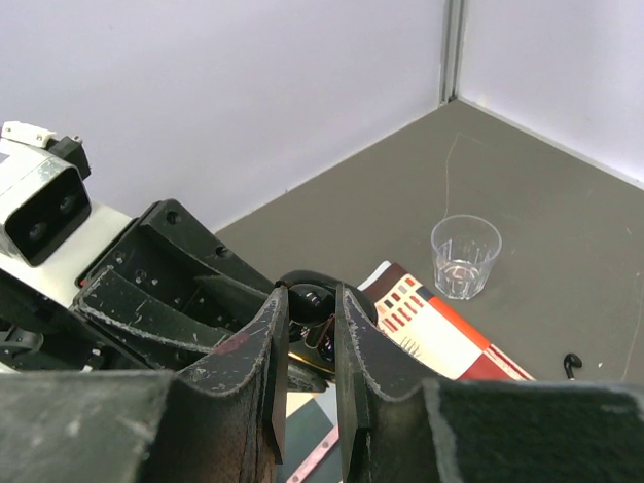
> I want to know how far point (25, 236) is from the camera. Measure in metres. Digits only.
0.174
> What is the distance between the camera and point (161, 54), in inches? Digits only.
21.3
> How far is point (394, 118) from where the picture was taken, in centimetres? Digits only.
85.6
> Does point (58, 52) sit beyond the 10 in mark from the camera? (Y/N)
Y
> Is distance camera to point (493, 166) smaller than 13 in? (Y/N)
N
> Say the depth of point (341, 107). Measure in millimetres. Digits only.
762
